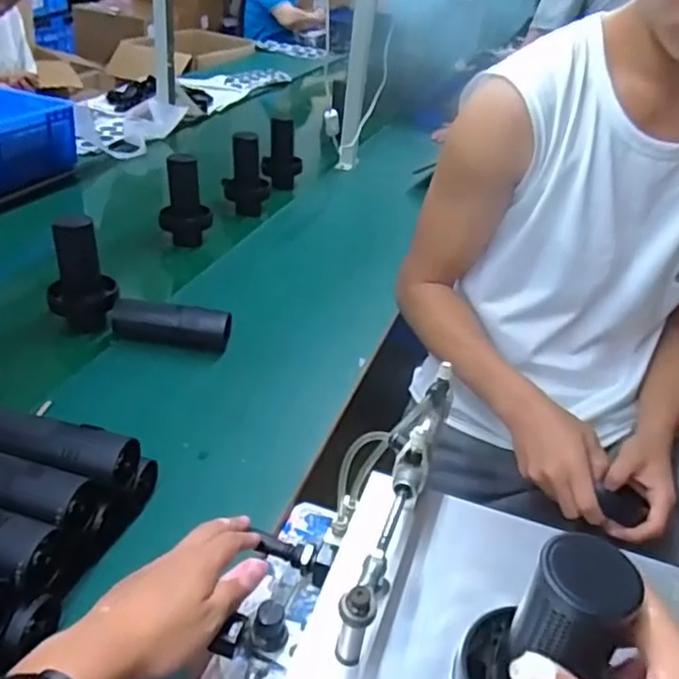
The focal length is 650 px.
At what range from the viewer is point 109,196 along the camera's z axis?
1.630 meters

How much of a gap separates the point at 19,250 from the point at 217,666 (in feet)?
2.938

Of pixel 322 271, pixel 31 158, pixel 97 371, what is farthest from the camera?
pixel 31 158

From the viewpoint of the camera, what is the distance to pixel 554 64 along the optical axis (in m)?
0.665

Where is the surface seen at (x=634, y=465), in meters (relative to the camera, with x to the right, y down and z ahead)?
(0.315, 0.134, 0.698)

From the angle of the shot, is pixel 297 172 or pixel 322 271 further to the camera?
pixel 297 172

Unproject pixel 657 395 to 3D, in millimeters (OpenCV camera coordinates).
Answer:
(384, 68, 787)

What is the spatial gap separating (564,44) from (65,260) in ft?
2.246

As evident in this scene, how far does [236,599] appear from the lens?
0.475 meters

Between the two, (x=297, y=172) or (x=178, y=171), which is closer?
(x=178, y=171)

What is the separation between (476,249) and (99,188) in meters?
1.137

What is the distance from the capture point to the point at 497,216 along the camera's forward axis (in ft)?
2.522

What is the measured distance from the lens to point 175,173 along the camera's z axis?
120.6cm

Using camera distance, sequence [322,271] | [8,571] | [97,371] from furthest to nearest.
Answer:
[322,271]
[97,371]
[8,571]

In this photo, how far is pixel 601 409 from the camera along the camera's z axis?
0.801 metres

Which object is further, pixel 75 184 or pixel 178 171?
pixel 75 184

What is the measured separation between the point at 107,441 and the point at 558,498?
1.474 feet

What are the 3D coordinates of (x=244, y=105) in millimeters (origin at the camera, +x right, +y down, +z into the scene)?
(-328, -803, 2242)

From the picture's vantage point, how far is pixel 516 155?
0.730m

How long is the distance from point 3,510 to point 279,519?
0.279 meters

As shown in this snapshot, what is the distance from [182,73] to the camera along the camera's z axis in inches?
103.09

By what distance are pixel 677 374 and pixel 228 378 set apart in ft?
1.894

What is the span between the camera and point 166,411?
82.1 centimetres
